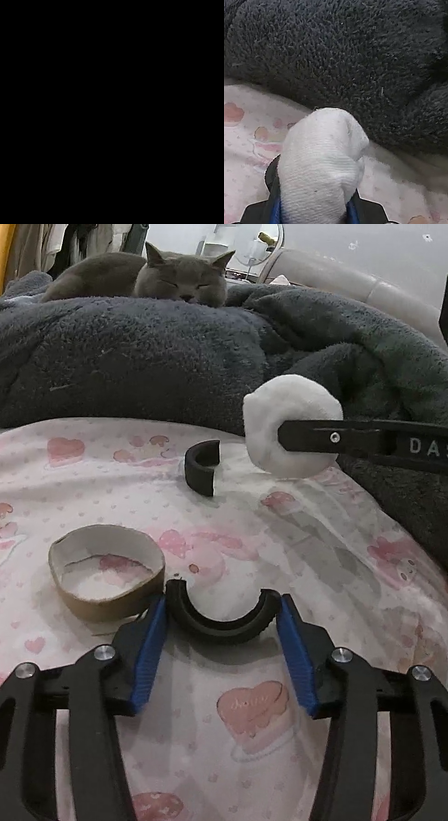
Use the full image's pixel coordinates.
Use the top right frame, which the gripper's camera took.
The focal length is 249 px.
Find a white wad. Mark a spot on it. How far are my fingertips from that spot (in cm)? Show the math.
Where the fingertips would meet: at (315, 186), depth ≈ 12.9 cm
White wad: at (320, 189), depth ≈ 9.1 cm
Ahead = object depth - fingertip depth = 9.1 - 12.9 = -3.8 cm
Right of the fingertips ≈ 0.1 cm
Down from the fingertips ≈ -0.9 cm
Straight-line distance = √(ahead² + right² + down²) = √((-3.8)² + 0.1² + (-0.9)²) = 3.9 cm
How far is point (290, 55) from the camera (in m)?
0.21
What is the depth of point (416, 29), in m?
0.17
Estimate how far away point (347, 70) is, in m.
0.19
